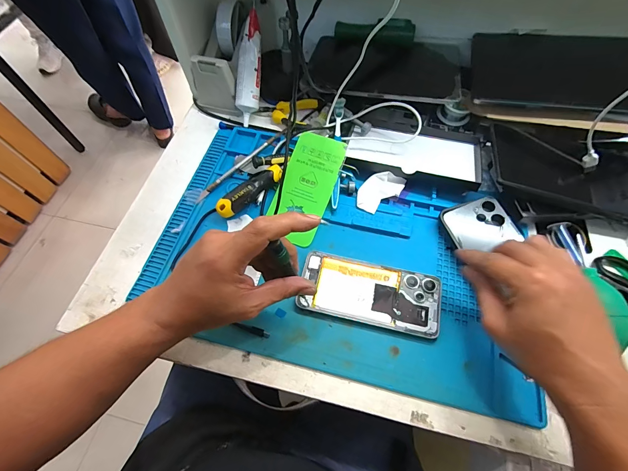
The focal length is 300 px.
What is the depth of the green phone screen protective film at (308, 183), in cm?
41.8
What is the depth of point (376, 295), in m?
0.363
